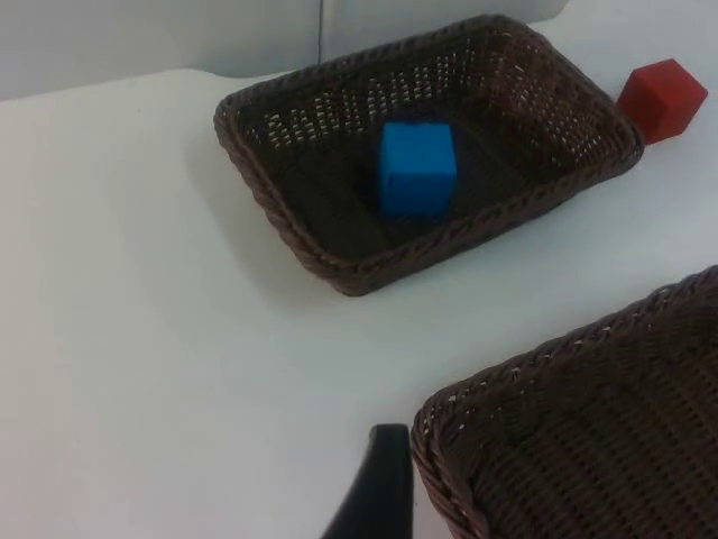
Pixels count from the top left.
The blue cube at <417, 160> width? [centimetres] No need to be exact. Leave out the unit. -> 6
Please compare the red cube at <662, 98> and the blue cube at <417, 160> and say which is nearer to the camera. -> blue cube
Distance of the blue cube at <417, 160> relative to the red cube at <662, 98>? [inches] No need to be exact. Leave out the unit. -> 10
